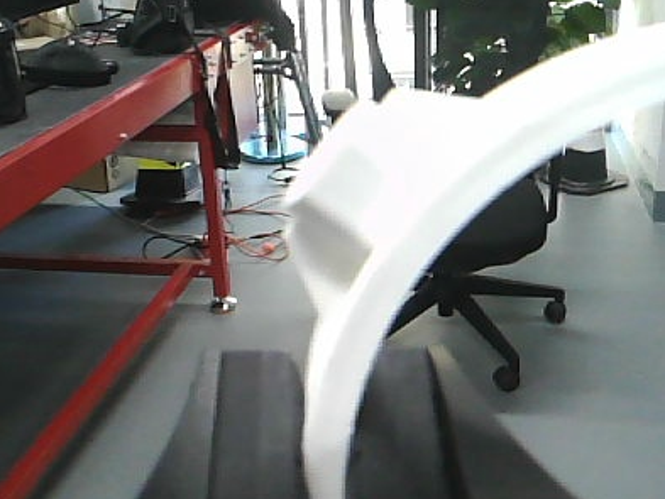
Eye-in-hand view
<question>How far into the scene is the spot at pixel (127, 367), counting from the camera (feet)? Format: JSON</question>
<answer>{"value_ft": 7.2}</answer>
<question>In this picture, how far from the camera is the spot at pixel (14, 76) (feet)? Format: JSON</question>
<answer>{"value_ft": 5.0}</answer>
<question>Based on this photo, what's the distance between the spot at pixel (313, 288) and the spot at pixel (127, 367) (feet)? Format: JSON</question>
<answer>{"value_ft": 7.1}</answer>
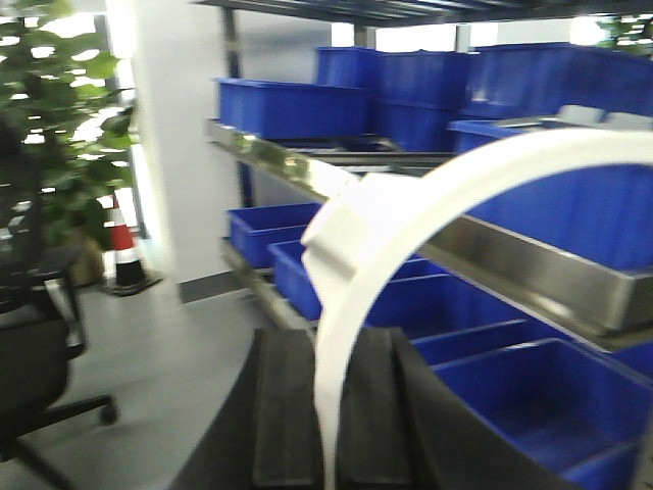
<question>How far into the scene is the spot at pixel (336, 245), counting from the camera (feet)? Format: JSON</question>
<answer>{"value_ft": 0.3}</answer>
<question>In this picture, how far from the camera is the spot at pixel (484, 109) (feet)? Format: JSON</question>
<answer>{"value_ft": 4.0}</answer>
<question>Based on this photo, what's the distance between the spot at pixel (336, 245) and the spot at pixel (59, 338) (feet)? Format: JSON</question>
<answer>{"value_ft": 4.8}</answer>
